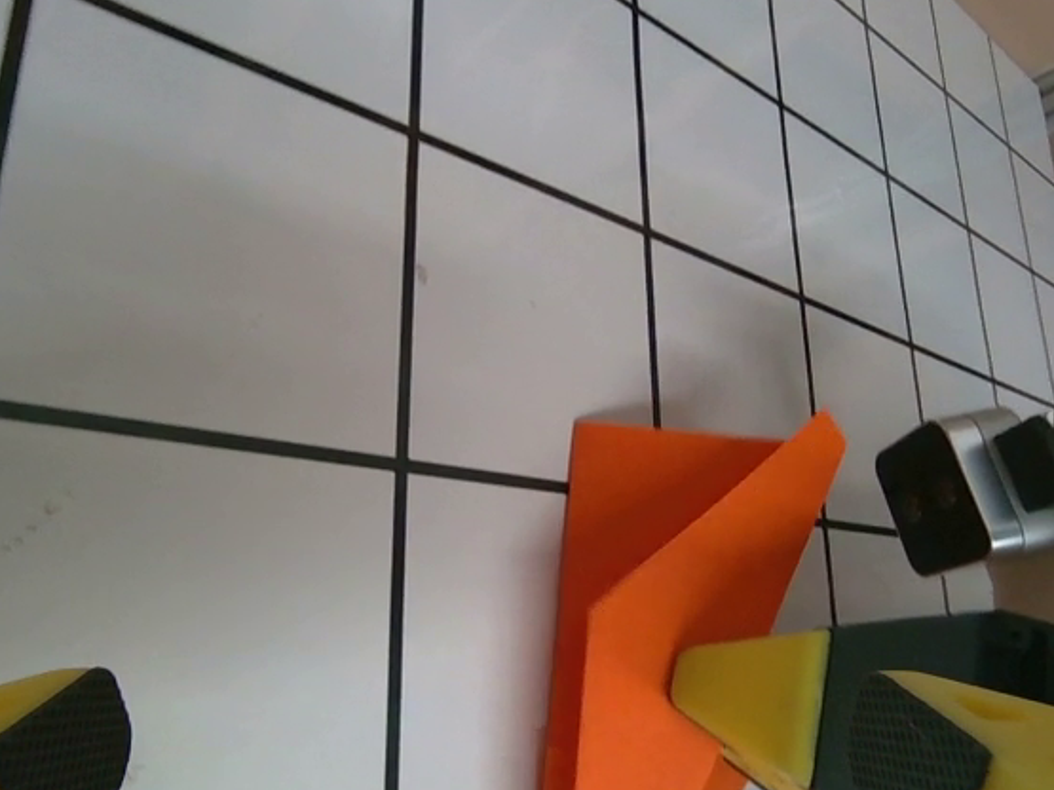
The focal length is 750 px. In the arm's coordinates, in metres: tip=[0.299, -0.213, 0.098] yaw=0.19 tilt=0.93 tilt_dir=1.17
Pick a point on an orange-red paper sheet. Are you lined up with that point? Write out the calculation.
Orange-red paper sheet: at (711, 561)
Where the gripper would land if it went straight down: (237, 675)
Offset right in the image ≈ 0.115 m
Offset up in the image ≈ 0.029 m
Image right, in the arm's axes = (cos(yaw), sin(yaw)) = (cos(0.19), sin(0.19)) = (0.982, 0.189)
Image up, in the arm's axes = (-sin(yaw), cos(yaw)) = (-0.189, 0.982)
Move = offset right · image right + offset up · image up = 0.115 · (0.982, 0.189) + 0.029 · (-0.189, 0.982) = (0.107, 0.050) m
Goal = tip + move = (0.299, -0.213) + (0.107, 0.050) = (0.406, -0.163) m
Distance to move = √(0.107² + 0.050²) = 0.118 m
Lined up (within 0.02 m)? 0.118 ≥ 0.02, so no
